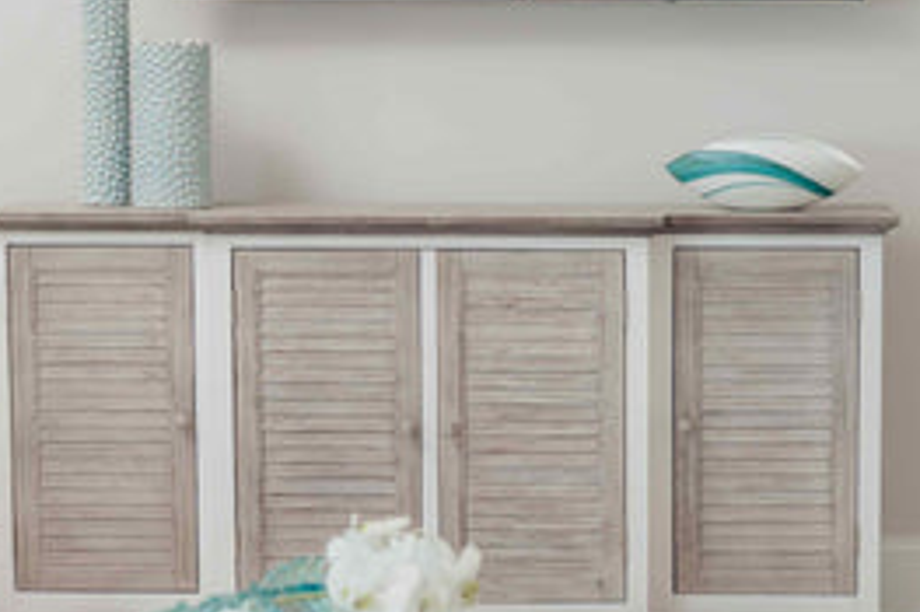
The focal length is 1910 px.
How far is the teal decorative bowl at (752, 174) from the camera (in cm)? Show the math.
Edges: (666, 171), (861, 171)
True size ≈ 33.8 cm
Size in pixels = 861 - 666 = 195 px
Depth = focal length · true size / size in pixels = 1910 · 33.8 / 195 = 331.1 cm
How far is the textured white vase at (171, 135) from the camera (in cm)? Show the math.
Edges: (171, 41), (170, 208)
True size ≈ 29.3 cm
Size in pixels = √((171 - 170)² + (208 - 41)²) = 167 px
Depth = focal length · true size / size in pixels = 1910 · 29.3 / 167 = 335.1 cm
